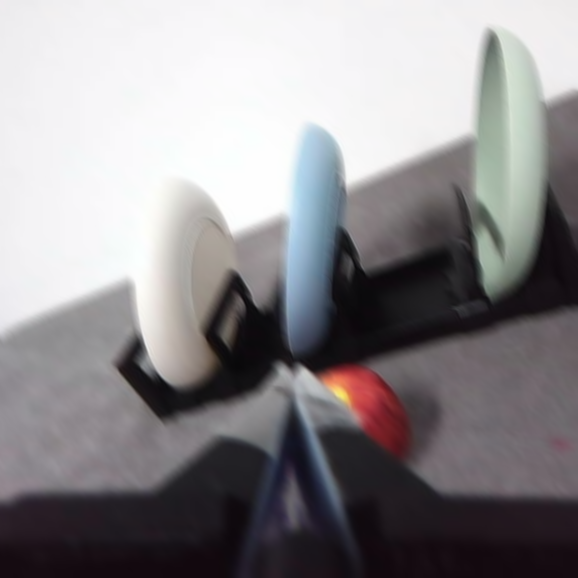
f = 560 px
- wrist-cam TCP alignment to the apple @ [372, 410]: Right 0.05 m, down 0.13 m
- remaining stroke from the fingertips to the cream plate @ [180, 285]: 0.31 m
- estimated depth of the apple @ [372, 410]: 0.34 m
